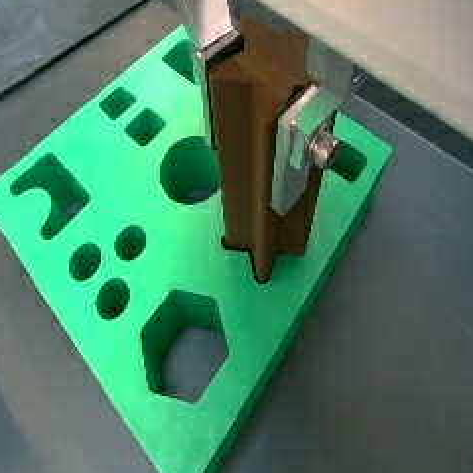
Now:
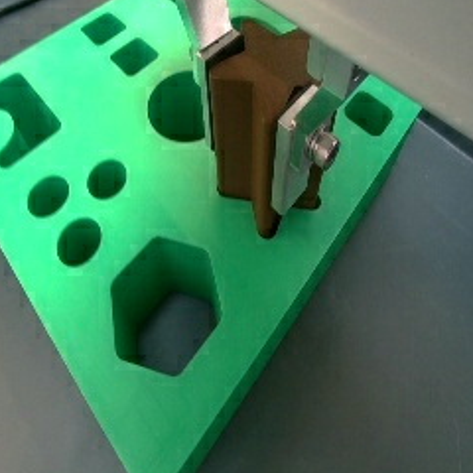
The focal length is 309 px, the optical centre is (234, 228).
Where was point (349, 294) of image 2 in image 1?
[353, 284]
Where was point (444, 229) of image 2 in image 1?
[428, 219]
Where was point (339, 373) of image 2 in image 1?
[349, 348]
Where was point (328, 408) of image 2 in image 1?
[342, 377]
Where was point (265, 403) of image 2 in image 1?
[292, 378]
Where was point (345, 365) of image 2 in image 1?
[353, 341]
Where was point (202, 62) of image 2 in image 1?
moved
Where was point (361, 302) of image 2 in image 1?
[363, 289]
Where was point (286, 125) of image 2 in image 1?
moved
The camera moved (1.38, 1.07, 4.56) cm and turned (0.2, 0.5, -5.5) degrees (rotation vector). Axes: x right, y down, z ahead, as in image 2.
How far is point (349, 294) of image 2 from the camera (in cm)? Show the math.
Match in image 1: (353, 284)
Lens distortion: small, but non-square pixels can throw off triangulation
Estimated depth ≈ 20.0 cm
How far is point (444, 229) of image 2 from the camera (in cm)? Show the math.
Match in image 1: (428, 219)
Lens distortion: small
Without the rotation = (428, 219) rotated by (-0.2, -0.5, 5.5) degrees = (424, 239)
Disparity in x = 424 - 444 = -20 px
Pixels from centre = 424 - 234 = 190 px
Depth = (focal length × move right - pixels from centre × move ahead) / disparity = (309 × 1.38 - 190 × 4.56) / (-20) = (426.42 - 866.4) / (-20) = -439.98 / (-20) = 22.0 cm
